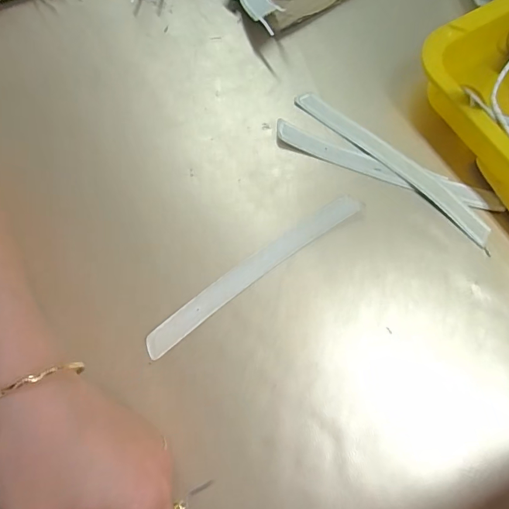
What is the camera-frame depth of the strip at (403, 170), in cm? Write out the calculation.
Edge pixels: (304, 94), (488, 235)
Actual size across the view ≈ 19.3 cm
Size in the image = √((488 − 304)² + (235 − 94)²) = 232 px
Focal length ≈ 380 px
Depth = focal length × actual size / size in the image = 380 × 19.3 / 232 = 31.6 cm
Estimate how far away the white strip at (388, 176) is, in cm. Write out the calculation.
Edge pixels: (276, 130), (505, 210)
Actual size across the view ≈ 19.7 cm
Size in the image = √((505 − 276)² + (210 − 130)²) = 243 px
Depth = focal length × actual size / size in the image = 380 × 19.7 / 243 = 30.8 cm
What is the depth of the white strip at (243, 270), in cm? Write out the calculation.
Edge pixels: (146, 350), (352, 198)
Actual size across the view ≈ 19.4 cm
Size in the image = √((352 − 146)² + (350 − 198)²) = 256 px
Depth = focal length × actual size / size in the image = 380 × 19.4 / 256 = 28.8 cm
